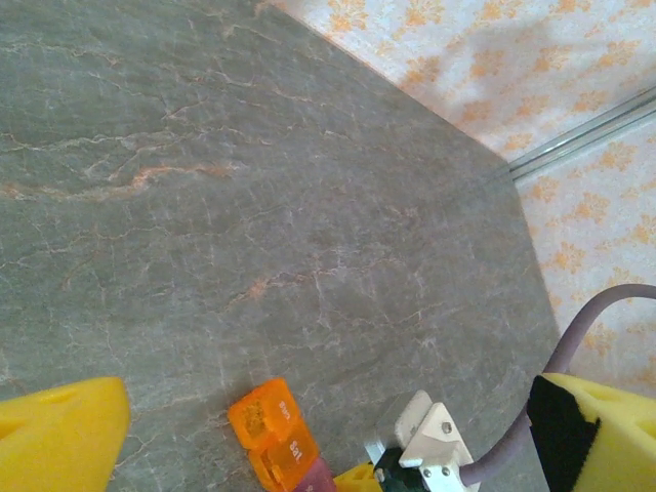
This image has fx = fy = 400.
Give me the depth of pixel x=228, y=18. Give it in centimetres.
39.7
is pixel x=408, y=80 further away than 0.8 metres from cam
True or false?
False
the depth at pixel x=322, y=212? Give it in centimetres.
38.4
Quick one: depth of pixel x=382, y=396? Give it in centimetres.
34.9
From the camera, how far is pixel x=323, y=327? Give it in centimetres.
33.5
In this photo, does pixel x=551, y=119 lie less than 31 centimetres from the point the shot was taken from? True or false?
False
